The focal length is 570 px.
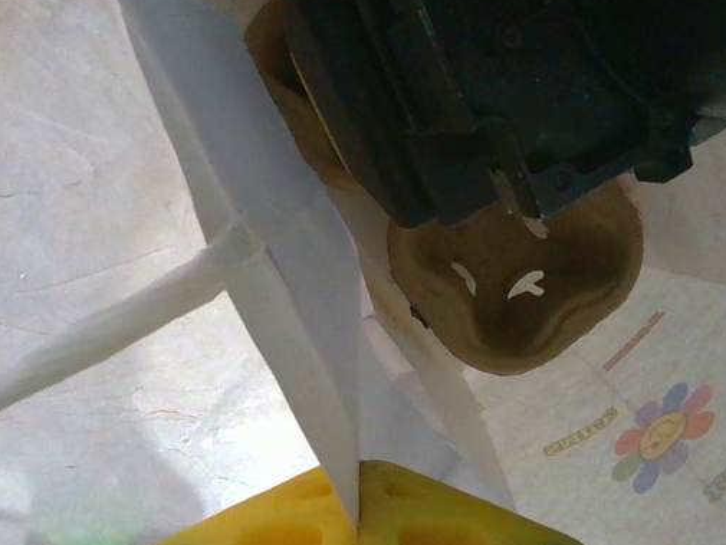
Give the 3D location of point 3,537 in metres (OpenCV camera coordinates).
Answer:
(-0.210, 0.154, 0.321)

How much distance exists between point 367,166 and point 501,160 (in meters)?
0.036

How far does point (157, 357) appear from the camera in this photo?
318 millimetres

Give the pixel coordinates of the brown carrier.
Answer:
(525,301)

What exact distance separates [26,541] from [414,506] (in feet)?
1.133

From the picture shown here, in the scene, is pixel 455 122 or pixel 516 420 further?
pixel 516 420

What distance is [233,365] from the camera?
1.056 ft

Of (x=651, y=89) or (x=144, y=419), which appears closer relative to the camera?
(x=651, y=89)

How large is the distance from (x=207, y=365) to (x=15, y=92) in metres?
0.180

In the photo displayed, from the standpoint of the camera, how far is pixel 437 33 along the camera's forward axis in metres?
0.085

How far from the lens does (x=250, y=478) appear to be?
329 millimetres

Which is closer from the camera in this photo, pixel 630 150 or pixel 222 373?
pixel 630 150

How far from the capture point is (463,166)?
0.373 feet

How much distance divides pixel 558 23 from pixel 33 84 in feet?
0.987

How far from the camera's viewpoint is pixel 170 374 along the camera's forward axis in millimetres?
320

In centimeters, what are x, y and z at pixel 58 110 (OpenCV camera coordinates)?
(-16.4, -8.7, 30.0)

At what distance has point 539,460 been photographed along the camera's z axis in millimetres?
340

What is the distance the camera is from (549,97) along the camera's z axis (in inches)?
3.56
